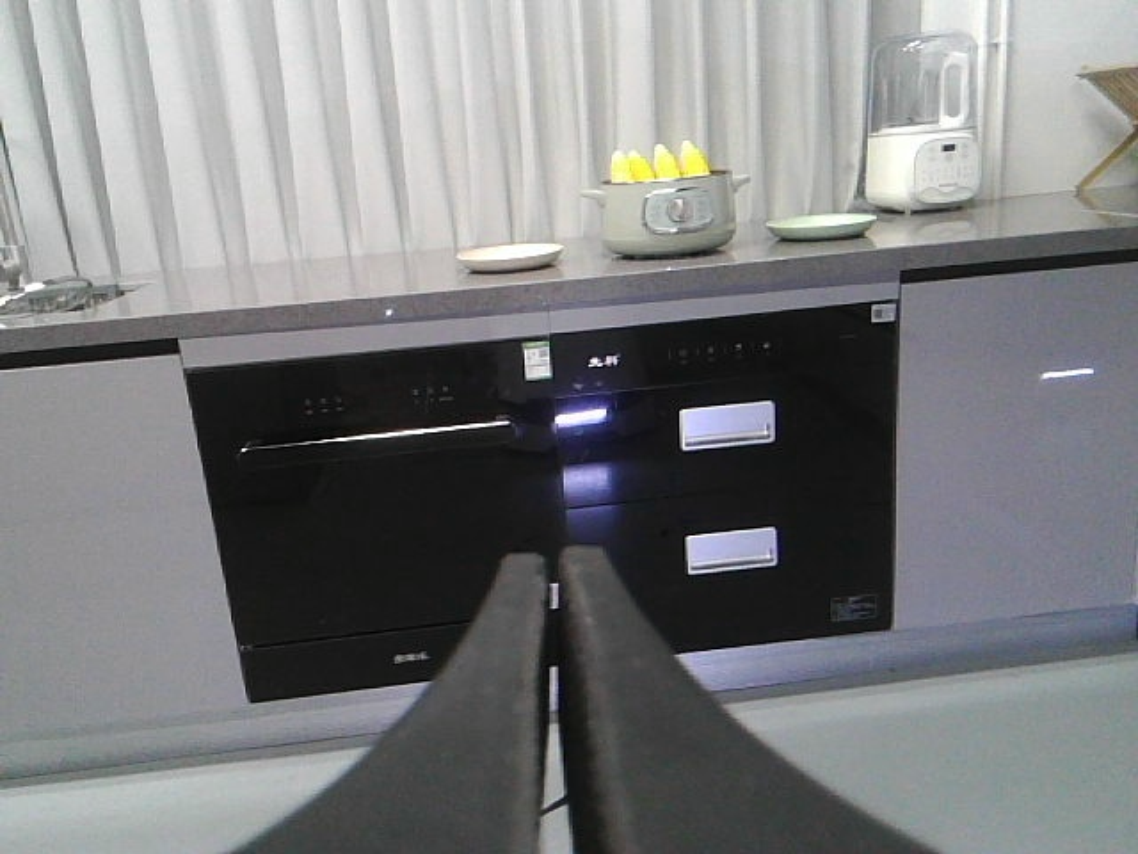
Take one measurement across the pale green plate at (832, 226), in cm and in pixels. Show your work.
Real size ≈ 17.6 cm
Edges: (769, 230), (872, 224)
Size in the image = √((872 − 769)² + (230 − 224)²) = 103 px
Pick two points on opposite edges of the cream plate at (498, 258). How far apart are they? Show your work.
Real size ≈ 17.7 cm
Edges: (459, 262), (560, 254)
Size in the image = √((560 − 459)² + (262 − 254)²) = 101 px
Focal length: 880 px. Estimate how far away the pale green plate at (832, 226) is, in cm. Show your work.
Depth = focal length × real size / size in the image = 880 × 17.6 / 103 = 150.4 cm
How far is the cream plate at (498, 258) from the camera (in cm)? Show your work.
Depth = focal length × real size / size in the image = 880 × 17.7 / 101 = 154.2 cm
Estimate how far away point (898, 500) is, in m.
1.560
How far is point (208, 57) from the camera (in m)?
1.876
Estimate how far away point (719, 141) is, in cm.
198.7
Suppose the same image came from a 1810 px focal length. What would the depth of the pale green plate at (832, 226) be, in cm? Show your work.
Depth = focal length × real size / size in the image = 1810 × 17.6 / 103 = 309.3 cm
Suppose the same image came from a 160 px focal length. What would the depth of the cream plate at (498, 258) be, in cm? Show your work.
Depth = focal length × real size / size in the image = 160 × 17.7 / 101 = 28.0 cm
